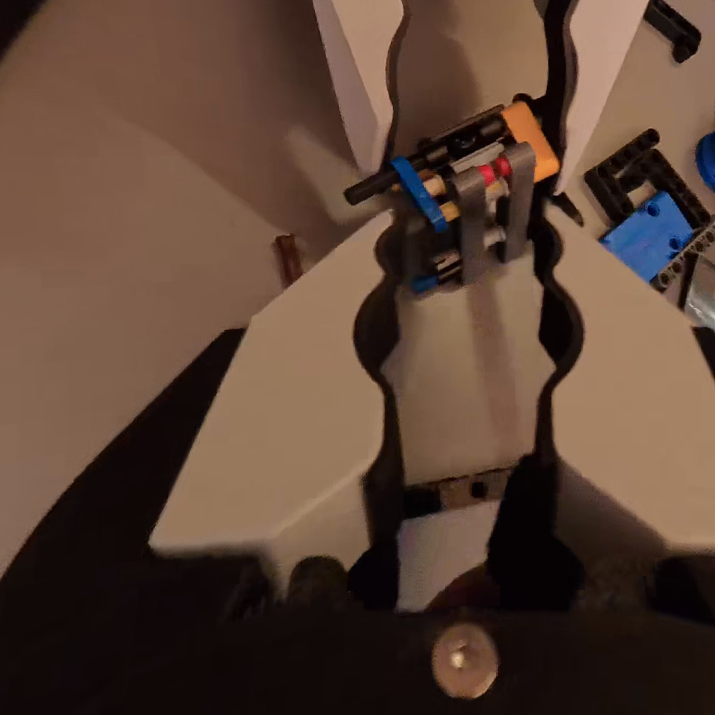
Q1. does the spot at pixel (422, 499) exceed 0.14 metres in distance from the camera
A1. yes

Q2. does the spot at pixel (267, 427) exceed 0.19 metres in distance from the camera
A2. no

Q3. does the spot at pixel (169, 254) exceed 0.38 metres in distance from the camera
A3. no

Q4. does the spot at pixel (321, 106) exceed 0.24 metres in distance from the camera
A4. no

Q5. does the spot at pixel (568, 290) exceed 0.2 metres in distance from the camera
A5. no

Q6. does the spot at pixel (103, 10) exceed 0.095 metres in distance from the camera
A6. yes

